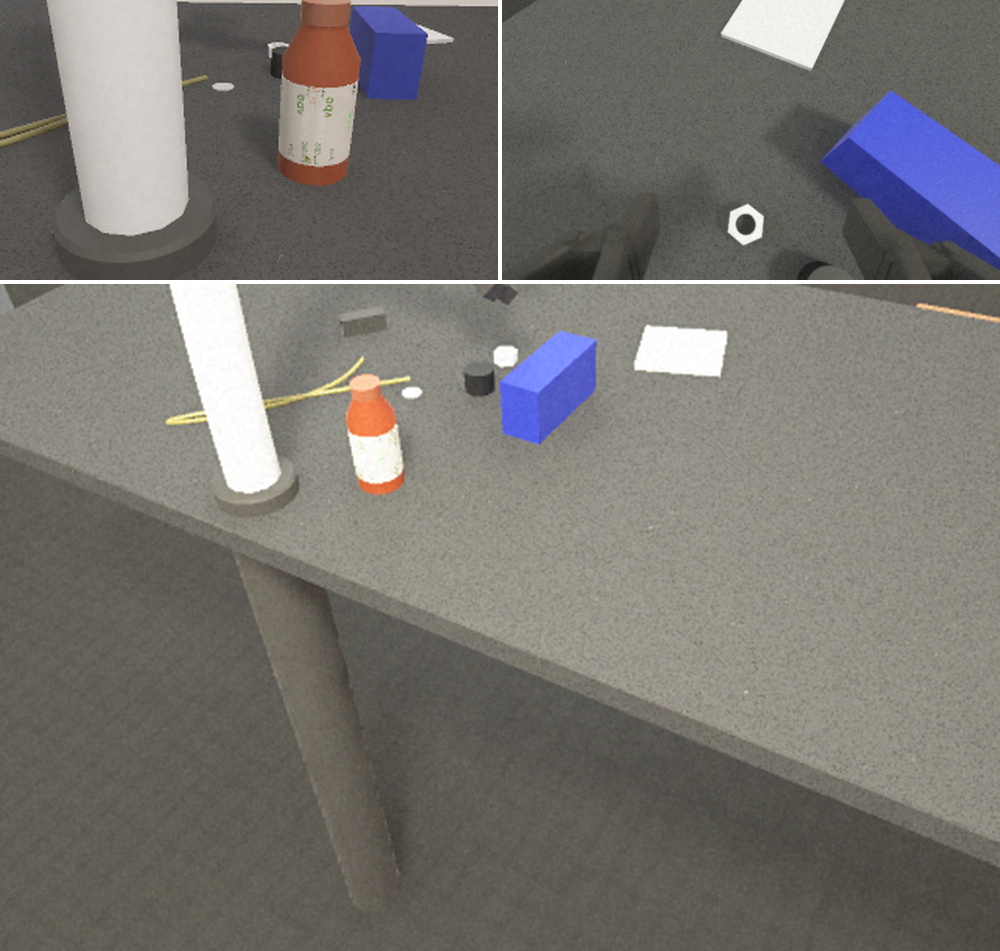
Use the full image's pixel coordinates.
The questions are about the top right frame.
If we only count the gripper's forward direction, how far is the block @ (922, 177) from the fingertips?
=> 44 mm.
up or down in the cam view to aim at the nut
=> Down.
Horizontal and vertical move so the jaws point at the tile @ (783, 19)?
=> 46 mm right, 75 mm up.
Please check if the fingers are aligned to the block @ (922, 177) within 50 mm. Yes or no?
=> No.
